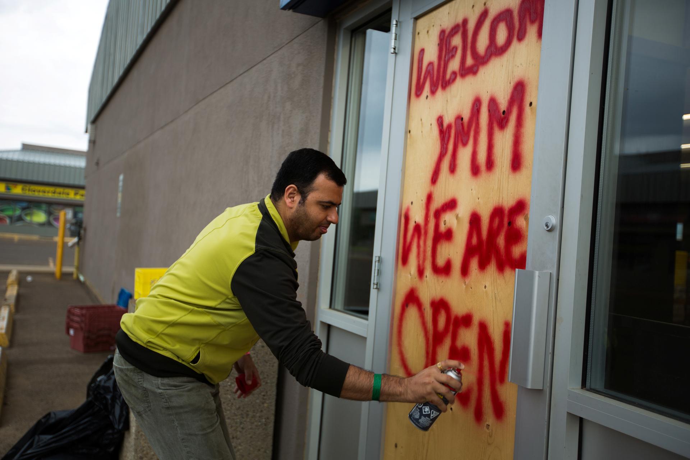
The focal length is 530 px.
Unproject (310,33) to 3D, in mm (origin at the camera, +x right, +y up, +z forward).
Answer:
(-251, 1437, 3865)

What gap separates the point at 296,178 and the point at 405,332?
3.53 feet

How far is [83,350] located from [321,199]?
686cm

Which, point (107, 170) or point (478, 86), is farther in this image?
point (107, 170)

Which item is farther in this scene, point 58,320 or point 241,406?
point 58,320

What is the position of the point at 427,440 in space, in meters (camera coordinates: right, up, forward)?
(0.41, -1.04, 2.61)

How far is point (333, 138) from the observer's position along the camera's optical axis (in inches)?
144

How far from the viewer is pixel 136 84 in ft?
34.9

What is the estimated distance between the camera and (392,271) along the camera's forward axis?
2.95 m

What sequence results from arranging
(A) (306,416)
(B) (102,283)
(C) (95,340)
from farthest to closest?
(B) (102,283), (C) (95,340), (A) (306,416)

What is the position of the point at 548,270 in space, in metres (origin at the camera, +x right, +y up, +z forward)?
(0.76, -0.15, 1.97)

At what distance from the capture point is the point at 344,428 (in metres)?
3.39

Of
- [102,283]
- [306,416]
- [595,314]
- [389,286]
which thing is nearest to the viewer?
[595,314]

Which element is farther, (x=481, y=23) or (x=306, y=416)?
(x=306, y=416)

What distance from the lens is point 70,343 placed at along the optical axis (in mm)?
8180

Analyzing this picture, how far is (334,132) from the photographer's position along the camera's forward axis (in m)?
3.67

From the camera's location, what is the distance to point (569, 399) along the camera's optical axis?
188 cm

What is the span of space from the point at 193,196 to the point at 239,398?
10.1ft

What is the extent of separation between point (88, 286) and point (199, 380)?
50.0 feet

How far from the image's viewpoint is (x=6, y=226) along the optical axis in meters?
36.6

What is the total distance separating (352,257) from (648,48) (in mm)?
2212

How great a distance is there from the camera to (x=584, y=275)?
6.24 ft

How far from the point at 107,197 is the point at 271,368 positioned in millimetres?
11772
